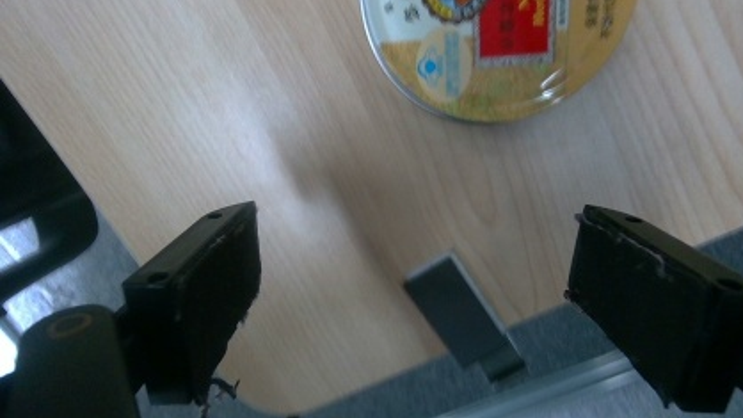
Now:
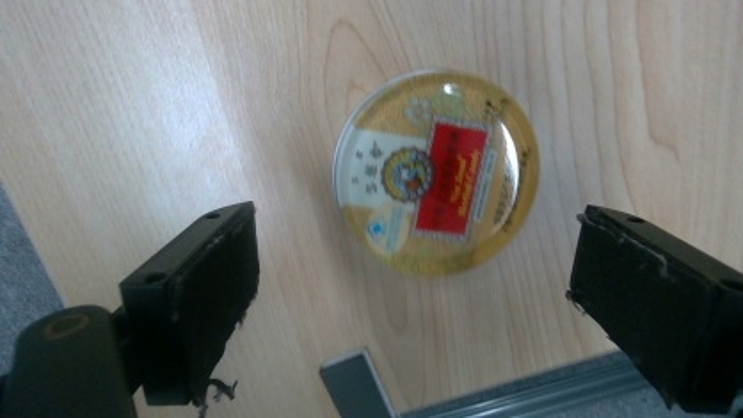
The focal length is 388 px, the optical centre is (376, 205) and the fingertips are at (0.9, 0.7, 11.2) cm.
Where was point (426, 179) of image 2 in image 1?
out of view
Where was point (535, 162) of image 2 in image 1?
out of view
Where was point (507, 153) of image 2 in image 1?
out of view
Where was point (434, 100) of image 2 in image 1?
out of view
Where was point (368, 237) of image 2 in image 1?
[422, 81]
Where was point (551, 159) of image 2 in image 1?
out of view
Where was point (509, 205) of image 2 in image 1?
out of view
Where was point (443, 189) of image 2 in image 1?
out of view
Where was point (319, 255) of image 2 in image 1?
[372, 142]
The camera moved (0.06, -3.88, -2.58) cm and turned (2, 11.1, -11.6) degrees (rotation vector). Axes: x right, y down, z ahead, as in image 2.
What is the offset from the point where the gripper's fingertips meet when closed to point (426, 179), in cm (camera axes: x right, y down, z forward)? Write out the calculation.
Same point in image 1: out of view, so can't triangulate
Estimated depth: about 12.8 cm
Right of the camera = (x - centre x) * depth / focal length = (426 - 376) * 12.8 / 388 = 1.6 cm
Down from the camera = (y - centre y) * depth / focal length = (179 - 205) * 12.8 / 388 = -0.9 cm
From the fingertips = (right, down, depth) - fingertips = (1.6, -0.9, 12.8) - (0.9, 0.7, 11.2) = (0.7, -1.6, 1.6) cm
If I closed now, would that point be between the fingertips? no
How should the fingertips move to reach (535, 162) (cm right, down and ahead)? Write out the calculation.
Same point in image 1: out of view, so can't triangulate
Estimated depth: about 13.2 cm
Right of the camera = (x - centre x) * depth / focal length = (535 - 376) * 13.2 / 388 = 5.4 cm
Down from the camera = (y - centre y) * depth / focal length = (162 - 205) * 13.2 / 388 = -1.5 cm
From the fingertips = (right, down, depth) - fingertips = (5.4, -1.5, 13.2) - (0.9, 0.7, 11.2) = (4.5, -2.2, 2.0) cm
If I closed now, would that point be between the fingertips? no
